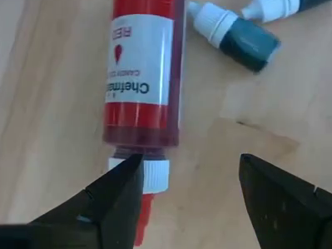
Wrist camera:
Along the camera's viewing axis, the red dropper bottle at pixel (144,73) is 10.9 centimetres out.
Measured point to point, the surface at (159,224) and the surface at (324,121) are 9.8 centimetres apart.
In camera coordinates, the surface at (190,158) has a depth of 13.9 centimetres.
